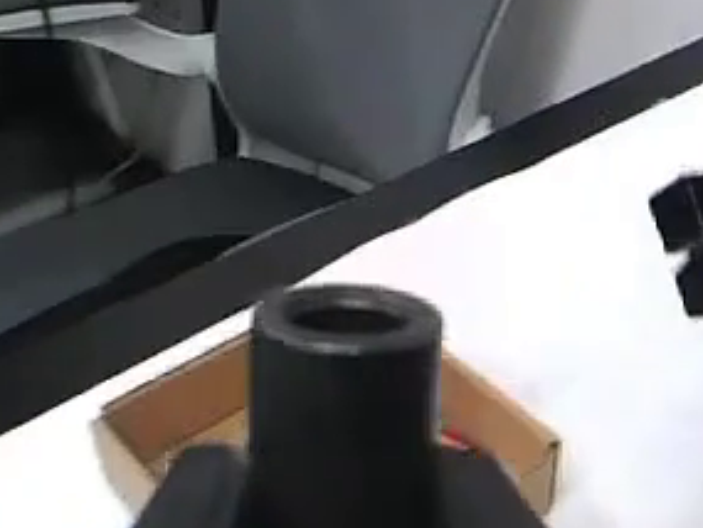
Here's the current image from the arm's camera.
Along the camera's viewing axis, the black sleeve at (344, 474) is 0.1 m out.
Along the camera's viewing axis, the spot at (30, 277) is 1.2 m out.
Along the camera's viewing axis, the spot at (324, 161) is 1.3 m out.
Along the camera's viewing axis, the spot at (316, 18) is 1.2 m out.
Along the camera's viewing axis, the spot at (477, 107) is 1.1 m out.
